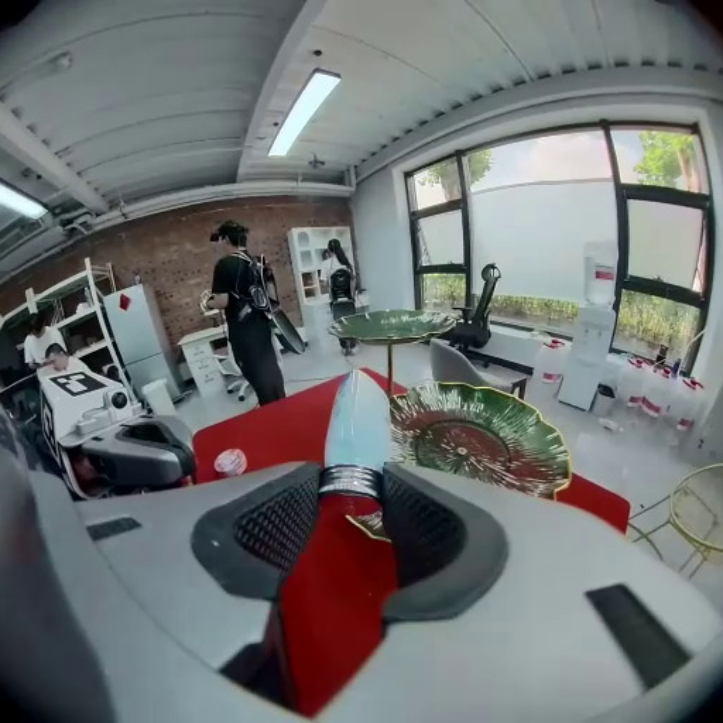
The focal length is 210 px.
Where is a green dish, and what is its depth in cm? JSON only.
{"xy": [394, 325], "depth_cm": 28.6}
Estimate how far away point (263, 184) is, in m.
2.342
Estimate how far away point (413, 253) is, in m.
3.112
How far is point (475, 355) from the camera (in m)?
2.451
